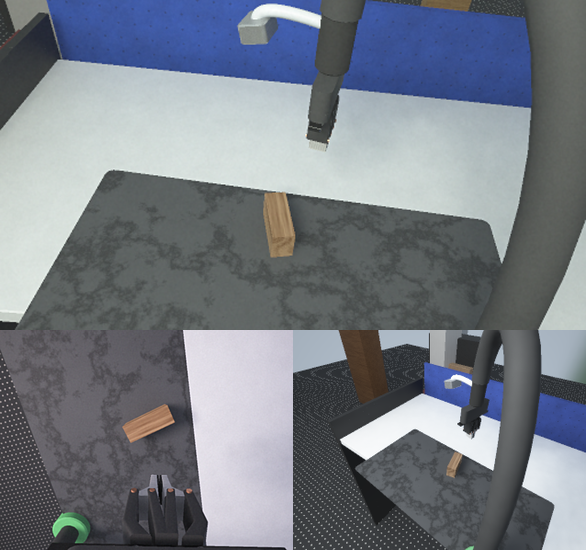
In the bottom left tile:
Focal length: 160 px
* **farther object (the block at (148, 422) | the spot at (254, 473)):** the spot at (254, 473)
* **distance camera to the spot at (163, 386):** 12.5 in
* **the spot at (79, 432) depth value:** 13.6 in
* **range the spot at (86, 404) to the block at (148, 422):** 5.7 in
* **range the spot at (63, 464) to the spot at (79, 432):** 3.5 in
